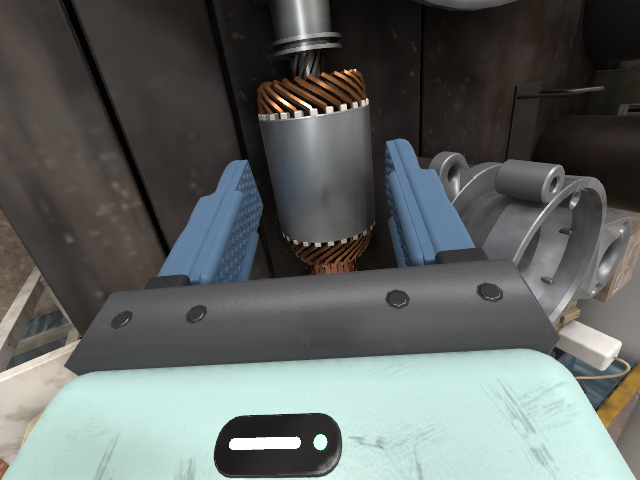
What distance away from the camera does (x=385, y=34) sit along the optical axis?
0.628 ft

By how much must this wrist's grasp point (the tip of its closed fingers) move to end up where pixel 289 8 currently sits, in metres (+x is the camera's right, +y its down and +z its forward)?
(-0.012, -0.064, -0.025)

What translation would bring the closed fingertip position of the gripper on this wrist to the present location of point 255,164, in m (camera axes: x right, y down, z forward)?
(-0.037, -0.012, 0.026)

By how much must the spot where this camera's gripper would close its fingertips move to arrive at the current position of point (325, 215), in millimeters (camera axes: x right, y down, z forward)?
(3, 19, 0)

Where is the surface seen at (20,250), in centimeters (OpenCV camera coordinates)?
(-80.6, 2.8, 82.0)

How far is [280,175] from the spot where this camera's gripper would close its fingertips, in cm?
1.9

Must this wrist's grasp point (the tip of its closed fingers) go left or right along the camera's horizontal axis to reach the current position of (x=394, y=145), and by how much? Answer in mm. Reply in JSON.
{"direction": "right", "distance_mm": 33}

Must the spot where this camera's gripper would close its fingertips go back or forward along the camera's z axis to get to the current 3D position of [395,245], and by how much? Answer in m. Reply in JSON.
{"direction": "back", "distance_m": 0.030}

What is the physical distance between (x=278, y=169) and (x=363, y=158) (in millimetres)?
42

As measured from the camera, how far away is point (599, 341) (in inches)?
13.49

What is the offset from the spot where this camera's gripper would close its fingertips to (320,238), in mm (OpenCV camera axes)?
(1, 31, 6)

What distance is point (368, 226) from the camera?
0.164m

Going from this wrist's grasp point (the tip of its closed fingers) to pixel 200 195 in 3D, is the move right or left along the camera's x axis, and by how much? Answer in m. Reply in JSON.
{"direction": "left", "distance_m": 0.065}

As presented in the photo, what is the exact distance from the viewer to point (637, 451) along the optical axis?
0.565 meters

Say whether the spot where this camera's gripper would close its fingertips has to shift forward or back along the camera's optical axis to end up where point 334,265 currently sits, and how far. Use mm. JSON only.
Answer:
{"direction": "forward", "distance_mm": 21}

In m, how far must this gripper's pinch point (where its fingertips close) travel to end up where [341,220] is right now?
0.024

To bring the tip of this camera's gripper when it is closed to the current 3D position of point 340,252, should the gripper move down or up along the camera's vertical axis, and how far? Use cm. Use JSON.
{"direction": "down", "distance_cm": 3.8}

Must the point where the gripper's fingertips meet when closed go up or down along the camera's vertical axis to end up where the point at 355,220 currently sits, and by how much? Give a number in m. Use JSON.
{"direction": "down", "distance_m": 0.022}

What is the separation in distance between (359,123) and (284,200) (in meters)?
0.052

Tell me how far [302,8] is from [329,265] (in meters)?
0.123
